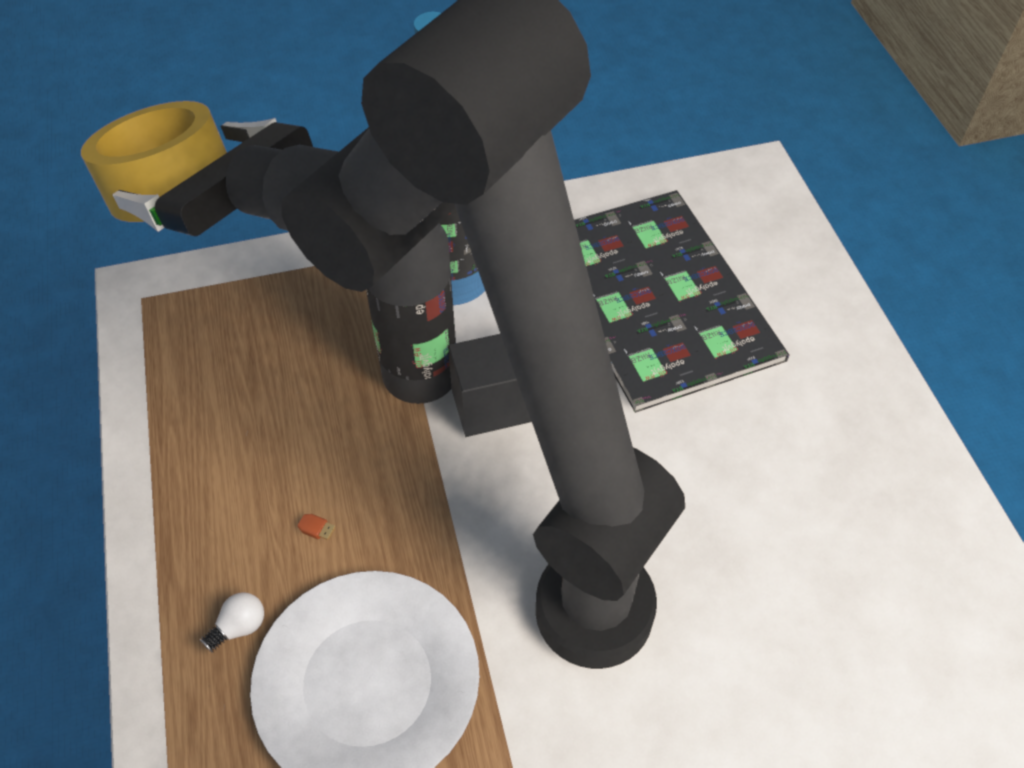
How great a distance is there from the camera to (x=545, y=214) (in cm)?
51.2

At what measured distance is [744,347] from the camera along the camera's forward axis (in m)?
1.010

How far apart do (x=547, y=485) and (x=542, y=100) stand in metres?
0.517

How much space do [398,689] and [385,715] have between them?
2.3cm

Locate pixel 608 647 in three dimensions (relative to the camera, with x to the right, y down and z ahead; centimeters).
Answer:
(7.7, 21.1, 81.0)

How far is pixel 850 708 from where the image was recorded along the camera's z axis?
81.7cm

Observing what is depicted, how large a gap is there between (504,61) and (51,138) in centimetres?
245.8

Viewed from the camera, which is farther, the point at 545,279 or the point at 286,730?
the point at 286,730

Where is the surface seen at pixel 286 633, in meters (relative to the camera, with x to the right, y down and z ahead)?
(-0.187, 0.207, 0.839)

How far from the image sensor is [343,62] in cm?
273.5

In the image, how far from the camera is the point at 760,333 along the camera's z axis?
3.347ft

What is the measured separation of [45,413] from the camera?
2086 mm

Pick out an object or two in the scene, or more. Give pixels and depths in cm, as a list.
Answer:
- book (670, 303): 104.3 cm

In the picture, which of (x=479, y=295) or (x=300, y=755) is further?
(x=479, y=295)

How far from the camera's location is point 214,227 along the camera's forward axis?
2.386 metres

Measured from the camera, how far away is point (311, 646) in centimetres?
84.0

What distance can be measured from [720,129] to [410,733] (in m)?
2.101

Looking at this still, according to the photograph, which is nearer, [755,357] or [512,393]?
[512,393]
